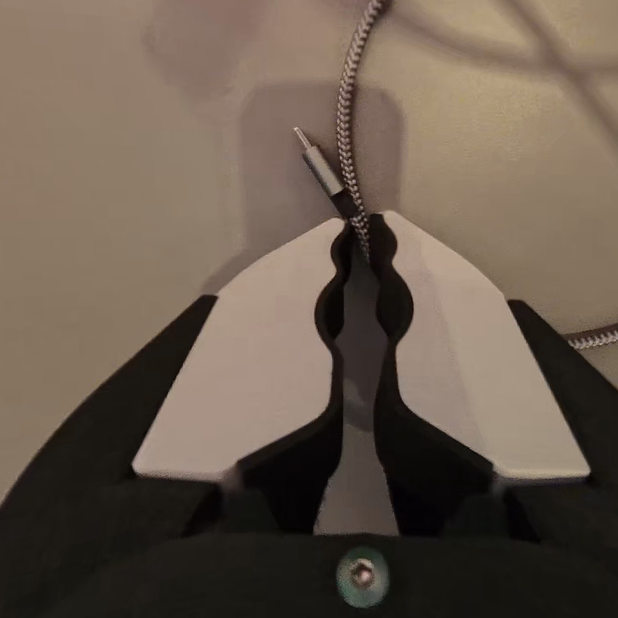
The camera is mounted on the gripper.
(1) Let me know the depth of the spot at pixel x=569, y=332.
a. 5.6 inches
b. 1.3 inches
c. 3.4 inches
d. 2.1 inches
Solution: a.
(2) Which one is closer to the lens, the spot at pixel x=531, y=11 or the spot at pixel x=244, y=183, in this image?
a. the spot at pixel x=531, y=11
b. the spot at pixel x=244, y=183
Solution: a.
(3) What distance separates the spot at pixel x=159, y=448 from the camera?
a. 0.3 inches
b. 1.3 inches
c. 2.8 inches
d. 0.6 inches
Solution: c.
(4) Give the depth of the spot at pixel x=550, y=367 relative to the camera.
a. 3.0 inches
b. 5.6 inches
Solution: a.
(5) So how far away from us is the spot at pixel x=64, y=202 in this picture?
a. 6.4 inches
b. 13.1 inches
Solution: a.
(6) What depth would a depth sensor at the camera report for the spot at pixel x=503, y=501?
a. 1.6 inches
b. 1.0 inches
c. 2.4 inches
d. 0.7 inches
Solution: c.
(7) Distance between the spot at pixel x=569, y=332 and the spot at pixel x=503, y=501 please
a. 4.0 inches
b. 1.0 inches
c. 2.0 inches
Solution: a.
